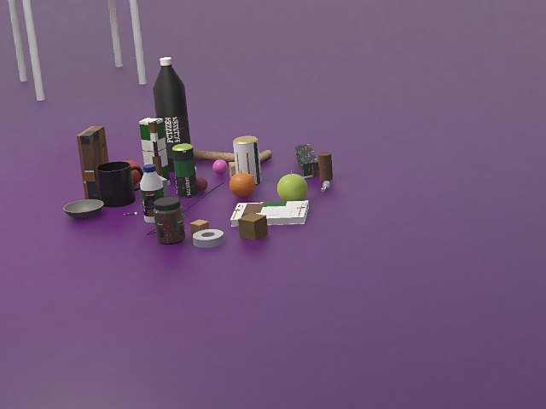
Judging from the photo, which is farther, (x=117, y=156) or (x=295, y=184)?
(x=117, y=156)

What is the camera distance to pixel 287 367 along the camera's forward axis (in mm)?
2166

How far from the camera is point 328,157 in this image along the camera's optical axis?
10.394 feet

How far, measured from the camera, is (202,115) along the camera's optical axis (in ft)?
12.999

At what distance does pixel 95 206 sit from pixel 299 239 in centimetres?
60.3

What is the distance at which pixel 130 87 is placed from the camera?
4.450 meters

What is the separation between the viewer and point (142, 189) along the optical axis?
2966 mm

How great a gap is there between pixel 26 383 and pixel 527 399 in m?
0.884

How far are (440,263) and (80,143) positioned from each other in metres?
1.060

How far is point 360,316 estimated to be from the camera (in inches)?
92.50

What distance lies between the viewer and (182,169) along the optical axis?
3.114 m

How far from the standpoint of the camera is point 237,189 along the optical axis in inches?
121.37

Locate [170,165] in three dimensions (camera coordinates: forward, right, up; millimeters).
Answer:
(3374, -285, 108)

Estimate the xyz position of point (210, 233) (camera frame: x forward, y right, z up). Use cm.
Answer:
(282.6, -14.6, -6.8)

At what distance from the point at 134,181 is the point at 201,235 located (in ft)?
1.665

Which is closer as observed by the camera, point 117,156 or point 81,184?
point 81,184

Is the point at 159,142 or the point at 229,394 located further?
the point at 159,142
